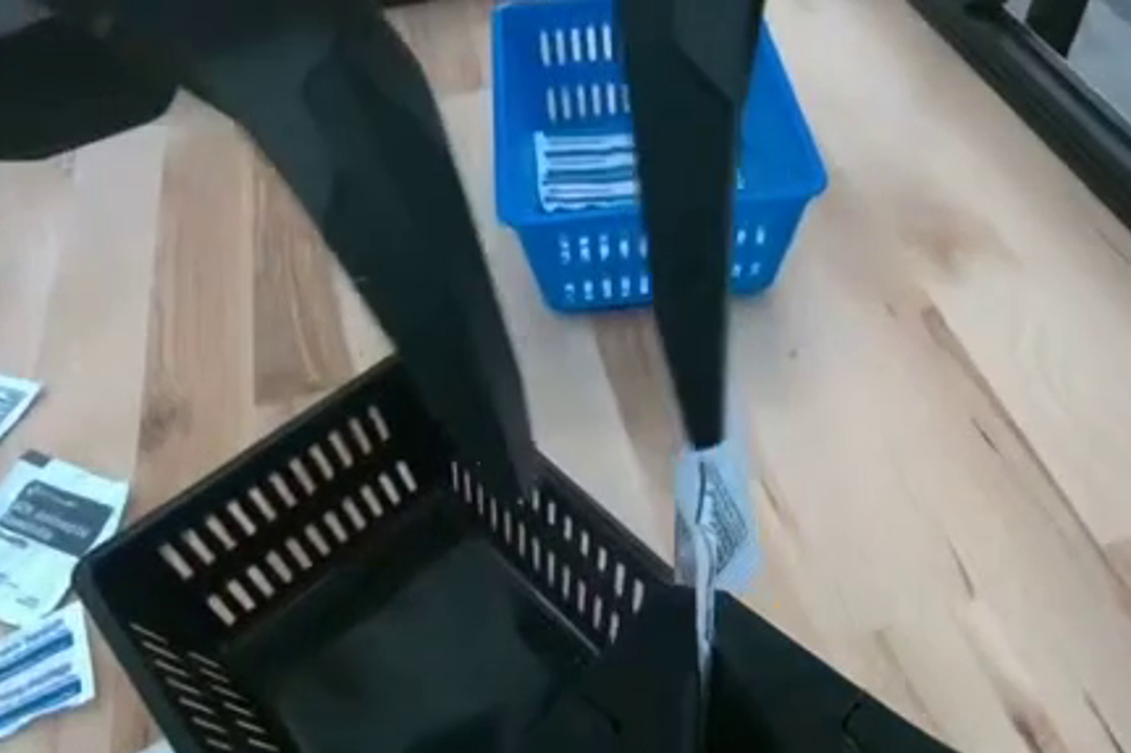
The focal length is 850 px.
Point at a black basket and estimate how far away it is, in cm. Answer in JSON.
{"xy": [352, 612], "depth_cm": 26.8}
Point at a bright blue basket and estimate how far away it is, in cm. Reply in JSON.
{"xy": [562, 90], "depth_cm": 39.6}
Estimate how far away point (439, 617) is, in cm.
26.5
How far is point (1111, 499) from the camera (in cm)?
27.5
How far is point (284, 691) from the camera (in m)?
0.254
